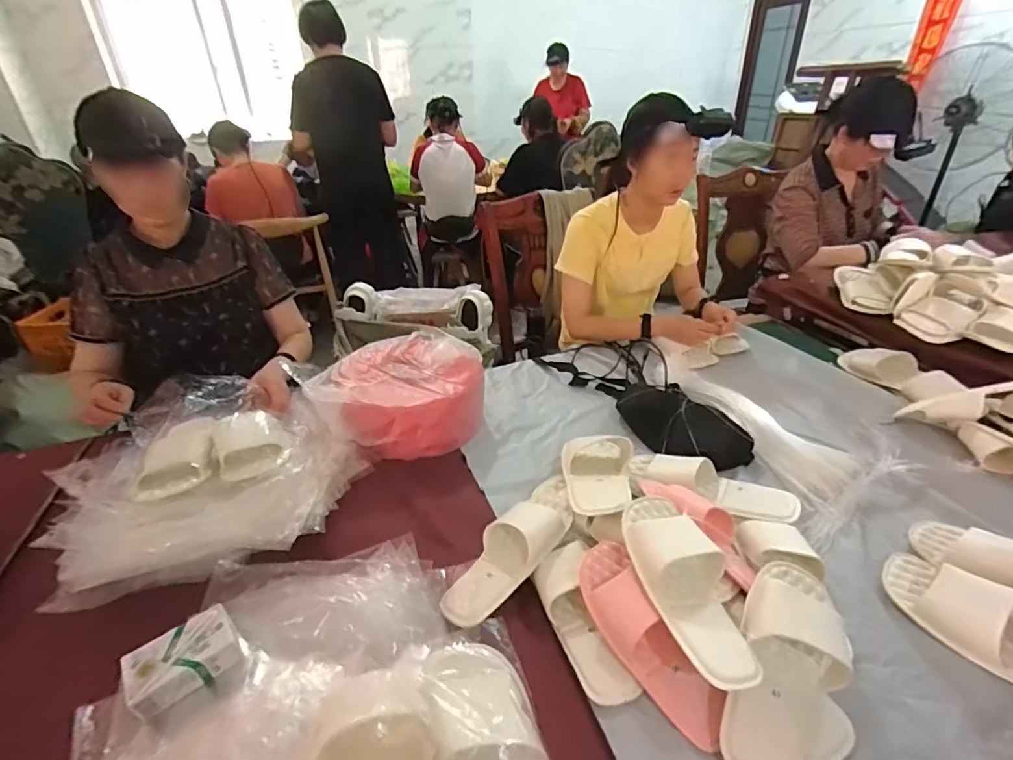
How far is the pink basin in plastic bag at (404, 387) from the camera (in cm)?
100.5
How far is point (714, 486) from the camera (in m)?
0.77
